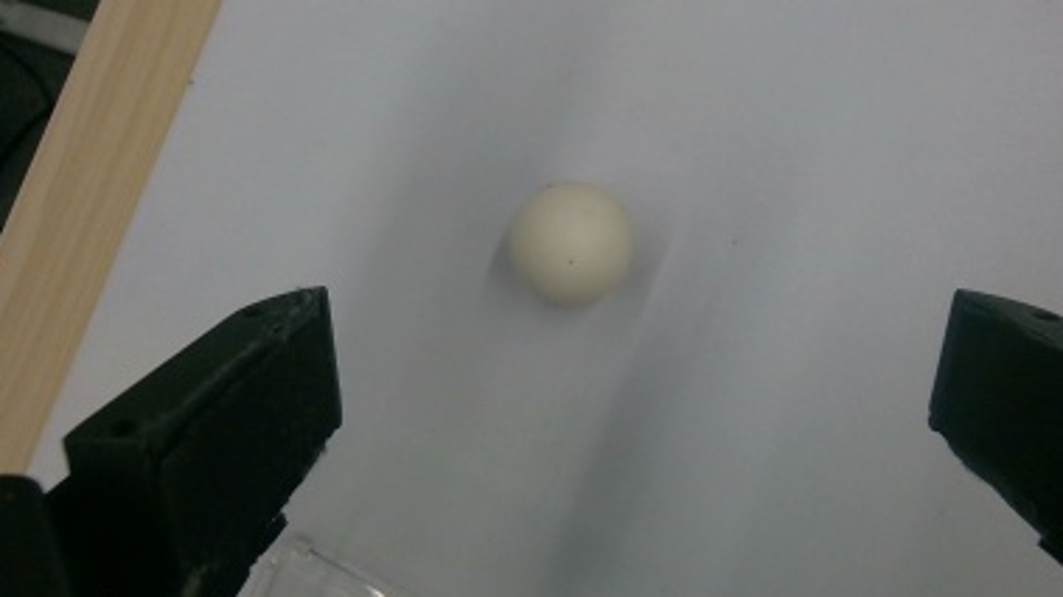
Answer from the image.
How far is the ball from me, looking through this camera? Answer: Roughly 18.6 centimeters.
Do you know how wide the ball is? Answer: Just about 4.0 centimeters.
